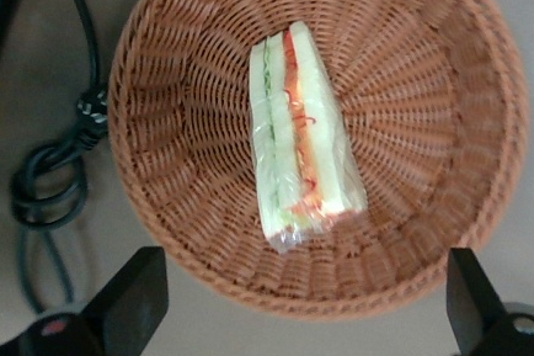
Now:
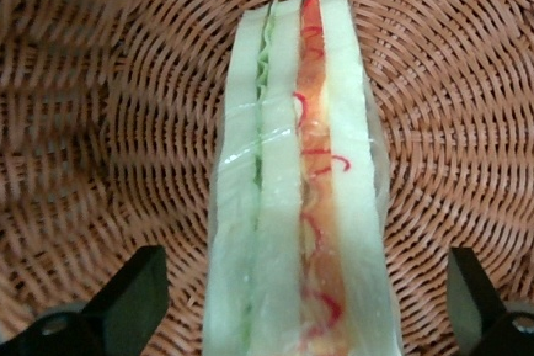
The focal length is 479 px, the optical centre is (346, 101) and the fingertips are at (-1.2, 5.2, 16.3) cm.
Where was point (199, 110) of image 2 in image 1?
[238, 107]
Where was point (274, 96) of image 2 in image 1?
[274, 93]
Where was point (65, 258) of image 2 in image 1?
[182, 204]
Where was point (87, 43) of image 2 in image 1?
[168, 82]
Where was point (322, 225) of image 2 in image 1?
[303, 150]
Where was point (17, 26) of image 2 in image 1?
[133, 81]
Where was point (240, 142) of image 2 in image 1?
[261, 119]
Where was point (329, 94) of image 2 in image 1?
[301, 86]
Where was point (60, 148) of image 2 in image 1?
[165, 144]
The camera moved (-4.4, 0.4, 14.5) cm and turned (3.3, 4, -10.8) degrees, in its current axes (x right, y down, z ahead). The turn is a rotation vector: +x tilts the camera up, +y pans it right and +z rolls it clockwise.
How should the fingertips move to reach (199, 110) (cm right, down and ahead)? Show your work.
Match in image 1: (238, 107)
Lens distortion: small
With the camera's turn undone = (238, 107) rotated by (-3.3, -4, 10.8) degrees = (200, 111)
Shift in x = 200 - 199 = 1 px, too small to triangulate
Estimated depth ≈ 22.3 cm
Right of the camera = (x - centre x) × depth / focal length = (199 - 346) × 22.3 / 479 = -6.8 cm
Down from the camera = (y - centre y) × depth / focal length = (110 - 101) × 22.3 / 479 = 0.4 cm
Offset = (right, down, depth) - fingertips = (-6.8, 0.4, 22.3) - (-1.2, 5.2, 16.3) = (-5.6, -4.8, 6.0) cm
Would the fingertips close on that exact spot? no
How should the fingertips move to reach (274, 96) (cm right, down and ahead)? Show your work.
Match in image 1: (274, 93)
Lens distortion: small, but the shift is too small to rely on once the turn is undone
Estimated depth ≈ 16.0 cm
Right of the camera = (x - centre x) × depth / focal length = (274 - 346) × 16.0 / 479 = -2.4 cm
Down from the camera = (y - centre y) × depth / focal length = (96 - 101) × 16.0 / 479 = -0.2 cm
Offset = (right, down, depth) - fingertips = (-2.4, -0.2, 16.0) - (-1.2, 5.2, 16.3) = (-1.2, -5.4, -0.3) cm
Would the fingertips close on that exact spot? no
